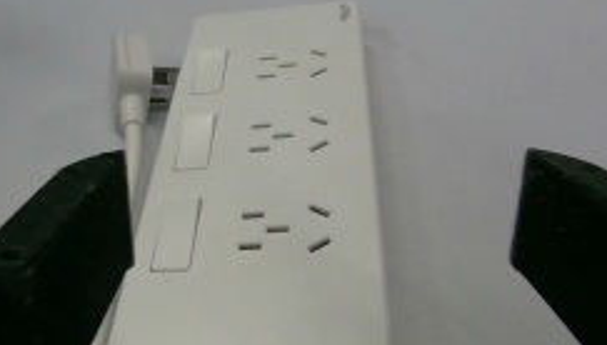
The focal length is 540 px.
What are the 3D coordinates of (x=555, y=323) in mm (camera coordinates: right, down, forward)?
(80, 48, 178)

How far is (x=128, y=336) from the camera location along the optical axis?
6.50 inches

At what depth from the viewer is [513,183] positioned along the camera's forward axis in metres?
0.22

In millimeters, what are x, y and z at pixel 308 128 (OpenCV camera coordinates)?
(2, -17, 214)

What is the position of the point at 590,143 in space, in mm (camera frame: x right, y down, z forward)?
(115, -12, 224)

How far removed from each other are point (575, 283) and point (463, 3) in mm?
241

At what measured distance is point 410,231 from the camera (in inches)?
8.14

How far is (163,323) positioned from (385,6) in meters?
0.22

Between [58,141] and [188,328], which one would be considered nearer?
[188,328]

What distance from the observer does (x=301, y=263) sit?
0.17m

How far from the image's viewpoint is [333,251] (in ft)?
0.58

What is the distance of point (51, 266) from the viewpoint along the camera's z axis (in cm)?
7.0

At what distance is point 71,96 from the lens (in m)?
0.29

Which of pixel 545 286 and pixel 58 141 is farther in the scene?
pixel 58 141

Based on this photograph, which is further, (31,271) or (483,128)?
(483,128)

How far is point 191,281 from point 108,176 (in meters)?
0.09

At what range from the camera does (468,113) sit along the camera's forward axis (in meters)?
0.24

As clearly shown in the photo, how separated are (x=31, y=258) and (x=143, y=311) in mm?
111

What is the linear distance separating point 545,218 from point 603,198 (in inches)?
0.52

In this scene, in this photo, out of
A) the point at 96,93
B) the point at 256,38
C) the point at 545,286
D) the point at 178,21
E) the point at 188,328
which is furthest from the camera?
the point at 178,21

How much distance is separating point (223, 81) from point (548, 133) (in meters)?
0.14

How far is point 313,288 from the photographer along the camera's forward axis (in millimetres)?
169

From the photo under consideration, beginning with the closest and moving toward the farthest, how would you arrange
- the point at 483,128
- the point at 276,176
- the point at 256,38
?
the point at 276,176, the point at 483,128, the point at 256,38
